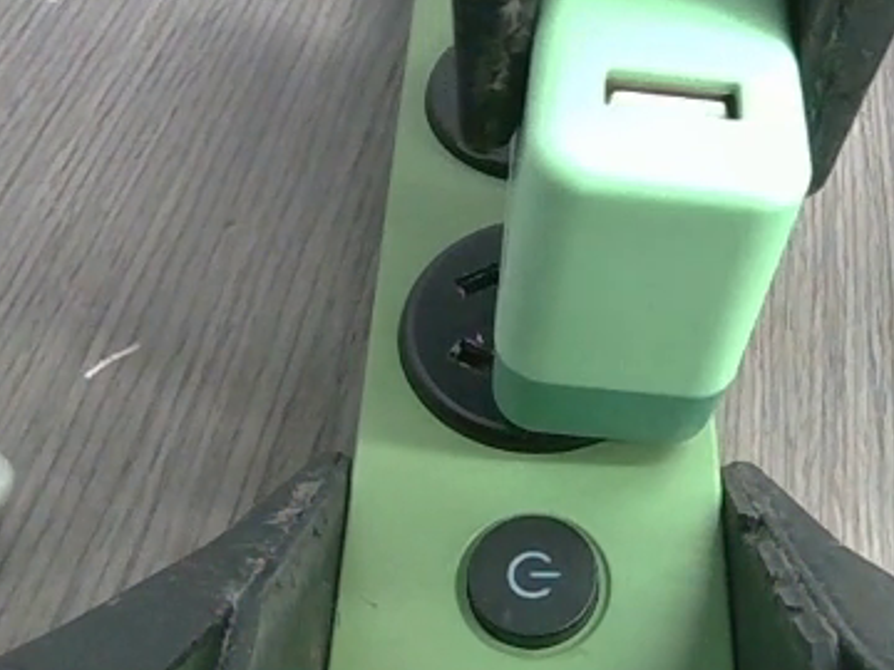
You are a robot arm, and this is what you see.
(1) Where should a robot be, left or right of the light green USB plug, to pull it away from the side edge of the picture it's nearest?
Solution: left
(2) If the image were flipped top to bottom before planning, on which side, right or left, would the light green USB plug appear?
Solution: right
